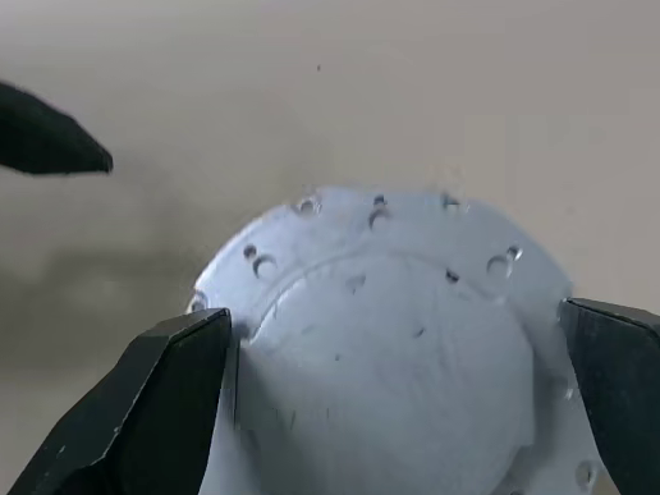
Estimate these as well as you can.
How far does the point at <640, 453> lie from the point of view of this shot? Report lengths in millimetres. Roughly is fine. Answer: 72
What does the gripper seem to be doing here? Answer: Grasping a pale, disc-like object
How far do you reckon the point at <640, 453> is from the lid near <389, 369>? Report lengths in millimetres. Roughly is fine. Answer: 41
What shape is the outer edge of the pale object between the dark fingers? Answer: Its visible outer edge is rounded, like part of a circle.
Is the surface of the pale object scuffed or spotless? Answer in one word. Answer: Scuffed
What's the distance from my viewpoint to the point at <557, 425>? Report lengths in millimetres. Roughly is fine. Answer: 90
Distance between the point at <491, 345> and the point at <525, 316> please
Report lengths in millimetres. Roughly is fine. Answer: 10
